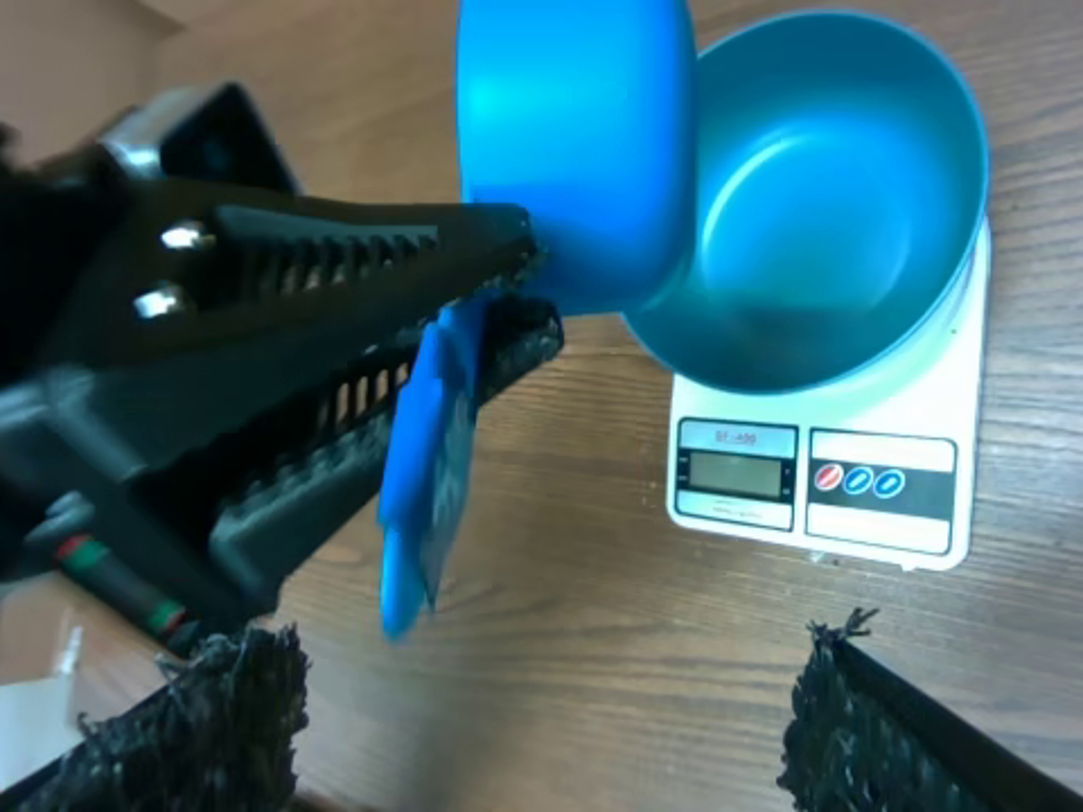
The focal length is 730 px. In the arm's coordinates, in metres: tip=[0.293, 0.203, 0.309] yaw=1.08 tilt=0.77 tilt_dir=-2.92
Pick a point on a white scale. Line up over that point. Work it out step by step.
White scale: at (826, 470)
Spot straight below the gripper: (901, 544)
Error right in the image ≈ -0.033 m
Error up in the image ≈ 0.036 m
Image right, in the arm's axes = (cos(yaw), sin(yaw)) = (cos(1.08), sin(1.08)) = (0.471, 0.882)
Image up, in the arm's axes = (-sin(yaw), cos(yaw)) = (-0.882, 0.471)
Move = error right · image right + error up · image up = -0.033 · (0.471, 0.882) + 0.036 · (-0.882, 0.471) = (-0.047, -0.012) m
New position = tip + move = (0.293, 0.203) + (-0.047, -0.012) = (0.246, 0.191) m
Length of the move = √((-0.047)² + (-0.012)²) = 0.049 m
Lined up before moving (within 0.02 m)? 0.049 ≥ 0.02, so no
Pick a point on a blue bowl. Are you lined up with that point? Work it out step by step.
Blue bowl: at (842, 170)
Spot straight below the gripper: (901, 544)
Error right in the image ≈ -0.014 m
Error up in the image ≈ 0.183 m
Image right, in the arm's axes = (cos(yaw), sin(yaw)) = (cos(1.08), sin(1.08)) = (0.471, 0.882)
Image up, in the arm's axes = (-sin(yaw), cos(yaw)) = (-0.882, 0.471)
Move = error right · image right + error up · image up = -0.014 · (0.471, 0.882) + 0.183 · (-0.882, 0.471) = (-0.168, 0.074) m
New position = tip + move = (0.293, 0.203) + (-0.168, 0.074) = (0.125, 0.277) m
Length of the move = √((-0.168)² + 0.074²) = 0.184 m
Lined up (within 0.02 m)? 0.184 ≥ 0.02, so no
